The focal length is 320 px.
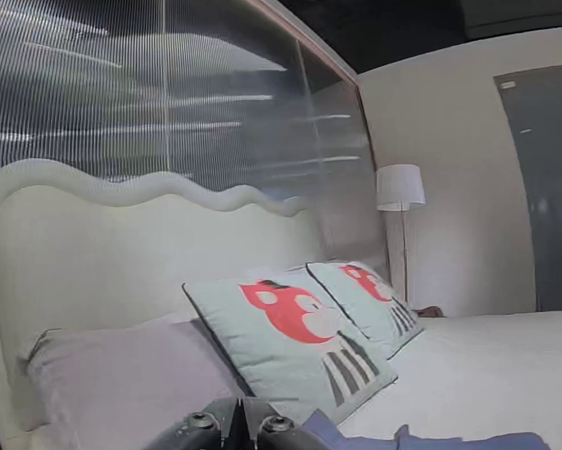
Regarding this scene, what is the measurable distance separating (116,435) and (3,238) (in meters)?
0.502

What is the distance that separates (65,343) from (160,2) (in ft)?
4.616

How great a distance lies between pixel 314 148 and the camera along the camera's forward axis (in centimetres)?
206.2

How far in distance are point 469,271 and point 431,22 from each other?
8.396ft

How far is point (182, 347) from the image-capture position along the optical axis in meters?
0.588

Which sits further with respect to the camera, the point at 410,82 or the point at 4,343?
the point at 410,82

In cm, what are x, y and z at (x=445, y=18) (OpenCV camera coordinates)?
(175.9, -219.7, 269.6)

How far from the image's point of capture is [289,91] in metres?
1.952

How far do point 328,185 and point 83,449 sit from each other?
6.455 feet

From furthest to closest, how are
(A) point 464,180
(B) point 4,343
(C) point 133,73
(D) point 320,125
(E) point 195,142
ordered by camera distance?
(A) point 464,180
(D) point 320,125
(E) point 195,142
(C) point 133,73
(B) point 4,343

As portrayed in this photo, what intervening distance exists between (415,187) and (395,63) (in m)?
1.659

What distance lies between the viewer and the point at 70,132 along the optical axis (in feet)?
2.468

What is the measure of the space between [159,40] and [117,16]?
0.209 meters

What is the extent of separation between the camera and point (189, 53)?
125.4cm

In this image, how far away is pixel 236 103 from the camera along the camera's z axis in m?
1.455

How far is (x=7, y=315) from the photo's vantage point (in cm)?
49.5

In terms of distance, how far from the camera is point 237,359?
54.8 centimetres

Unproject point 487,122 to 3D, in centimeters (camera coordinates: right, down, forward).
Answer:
(189.9, -97.9, 250.9)

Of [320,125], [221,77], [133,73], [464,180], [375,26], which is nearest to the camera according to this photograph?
[133,73]

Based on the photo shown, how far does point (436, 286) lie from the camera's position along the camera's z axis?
2719 millimetres

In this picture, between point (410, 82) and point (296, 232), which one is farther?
point (410, 82)

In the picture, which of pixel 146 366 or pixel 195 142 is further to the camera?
pixel 195 142

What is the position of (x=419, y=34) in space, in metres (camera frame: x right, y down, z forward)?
(1.498, -2.056, 2.893)
